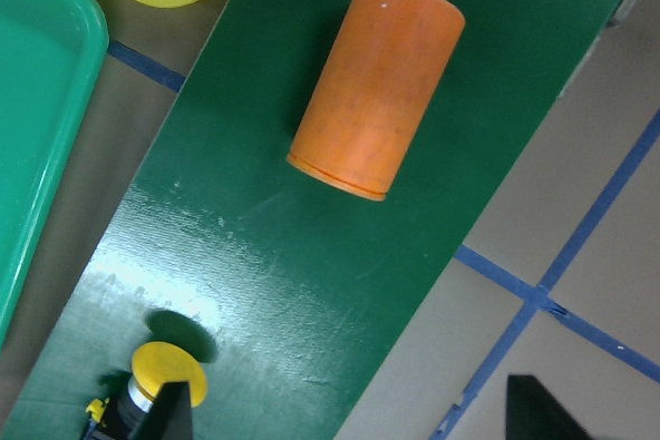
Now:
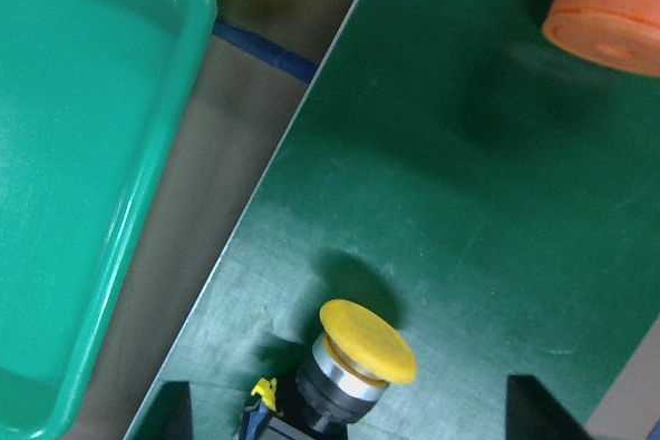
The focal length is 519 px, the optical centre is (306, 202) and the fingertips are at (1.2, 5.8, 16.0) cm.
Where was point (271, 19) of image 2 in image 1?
[160, 45]
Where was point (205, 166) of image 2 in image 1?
[105, 162]
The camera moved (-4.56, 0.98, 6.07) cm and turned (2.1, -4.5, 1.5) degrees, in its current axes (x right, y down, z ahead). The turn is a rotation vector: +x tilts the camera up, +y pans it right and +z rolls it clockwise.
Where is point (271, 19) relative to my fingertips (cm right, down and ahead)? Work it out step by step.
Match in image 1: (160, 45)
Lens distortion: small
Without the rotation = (160, 45) rotated by (-2.1, 4.5, -1.5) degrees = (201, 72)
Parallax in x = 201 - 271 = -70 px
Pixels from centre = 201 - 306 = -105 px
Depth = (focal length × move right - pixels from centre × move ahead) / parallax = (519 × (-4.56) - (-105) × 6.07) / (-70) = (-2366.64 - (-637.35)) / (-70) = -1729.29 / (-70) = 24.7 cm
Right of the camera = (x - centre x) × depth / focal length = (271 - 306) × 24.7 / 519 = -1.7 cm
Down from the camera = (y - centre y) × depth / focal length = (19 - 202) × 24.7 / 519 = -8.7 cm
Offset = (right, down, depth) - fingertips = (-1.7, -8.7, 24.7) - (1.2, 5.8, 16.0) = (-2.9, -14.5, 8.7) cm
Between the fingers? no
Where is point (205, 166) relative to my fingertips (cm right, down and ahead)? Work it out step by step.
Match in image 1: (105, 162)
Lens distortion: small
Without the rotation = (105, 162) rotated by (-2.1, 4.5, -1.5) degrees = (150, 187)
Parallax in x = 150 - 205 = -55 px
Pixels from centre = 150 - 306 = -156 px
Depth = (focal length × move right - pixels from centre × move ahead) / parallax = (519 × (-4.56) - (-156) × 6.07) / (-55) = (-2366.64 - (-946.92)) / (-55) = -1419.72 / (-55) = 25.8 cm
Right of the camera = (x - centre x) × depth / focal length = (205 - 306) × 25.8 / 519 = -5.0 cm
Down from the camera = (y - centre y) × depth / focal length = (166 - 202) × 25.8 / 519 = -1.8 cm
Offset = (right, down, depth) - fingertips = (-5.0, -1.8, 25.8) - (1.2, 5.8, 16.0) = (-6.2, -7.6, 9.8) cm
Between the fingers? no
